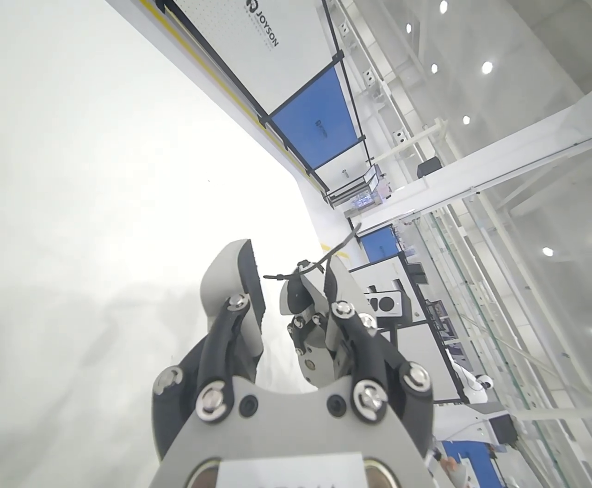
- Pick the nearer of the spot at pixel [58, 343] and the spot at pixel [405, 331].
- That would be the spot at pixel [58, 343].
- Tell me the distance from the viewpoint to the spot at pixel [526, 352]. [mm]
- Looks like 3960 mm.
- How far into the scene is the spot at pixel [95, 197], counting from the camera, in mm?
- 170 mm.
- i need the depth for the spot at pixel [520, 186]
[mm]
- 3528 mm, roughly.
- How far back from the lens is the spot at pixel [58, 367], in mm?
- Roughly 119 mm from the viewpoint.
